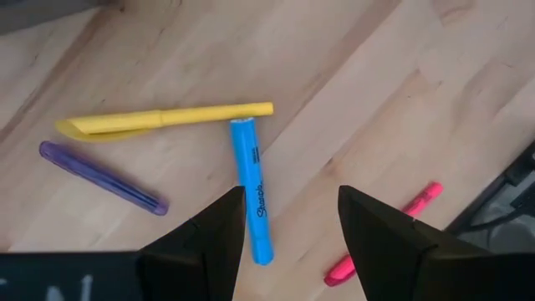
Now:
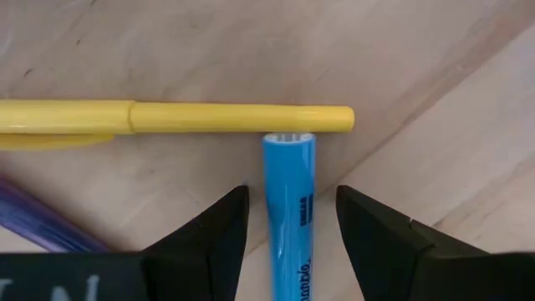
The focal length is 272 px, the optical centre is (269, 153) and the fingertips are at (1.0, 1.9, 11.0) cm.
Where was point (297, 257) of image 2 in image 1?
[254, 182]
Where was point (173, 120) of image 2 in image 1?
[182, 117]
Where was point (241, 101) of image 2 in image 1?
[215, 105]
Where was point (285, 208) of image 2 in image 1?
[244, 155]
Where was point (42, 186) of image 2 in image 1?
[111, 161]
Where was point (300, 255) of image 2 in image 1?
[256, 180]
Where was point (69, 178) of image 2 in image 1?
[126, 155]
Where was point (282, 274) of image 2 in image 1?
[248, 193]
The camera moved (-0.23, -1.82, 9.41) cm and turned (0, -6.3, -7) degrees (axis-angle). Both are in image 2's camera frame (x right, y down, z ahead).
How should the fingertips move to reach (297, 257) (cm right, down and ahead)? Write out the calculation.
Same point in image 1: (254, 182)
Lens distortion: small
Corrected for the turn = (254, 182) rotated by (0, 6.3, 7) degrees = (280, 182)
Parallax in y = 182 − 257 = -75 px
Pixels from centre = 182 − 153 = 29 px
Depth = (focal length × move down − pixels from centre × move ahead) / parallax = (272 × (-1.82) − 29 × 9.41) / (-75) = (-495.04 − 272.89) / (-75) = -767.93 / (-75) = 10.2 cm
Right of the camera = (x − centre x) × depth / focal length = (297 − 269) × 10.2 / 272 = 1.0 cm
Down from the camera = (y − centre y) × depth / focal length = (257 − 153) × 10.2 / 272 = 3.9 cm
Offset = (right, down, depth) − fingertips = (1.0, 3.9, 10.2) − (1.0, 1.9, 11.0) = (0.0, 2.0, -0.8) cm
Between the fingers? maybe
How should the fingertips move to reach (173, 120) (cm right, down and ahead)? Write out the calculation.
Same point in image 1: (182, 117)
Lens distortion: small
Corrected for the turn = (182, 117) rotated by (0, 6.3, 7) degrees = (219, 110)
Parallax in x = 219 − 173 = 46 px
Pixels from centre = 219 − 269 = -50 px
Depth = (focal length × move right − pixels from centre × move ahead) / parallax = (272 × (-0.23) − (-50) × 9.41) / 46 = (-62.56 − (-470.5)) / 46 = 407.94 / 46 = 8.9 cm
Right of the camera = (x − centre x) × depth / focal length = (173 − 269) × 8.9 / 272 = -3.1 cm
Down from the camera = (y − centre y) × depth / focal length = (120 − 153) × 8.9 / 272 = -1.1 cm
Offset = (right, down, depth) − fingertips = (-3.1, -1.1, 8.9) − (1.0, 1.9, 11.0) = (-4.1, -3.0, -2.1) cm
Between the fingers? no
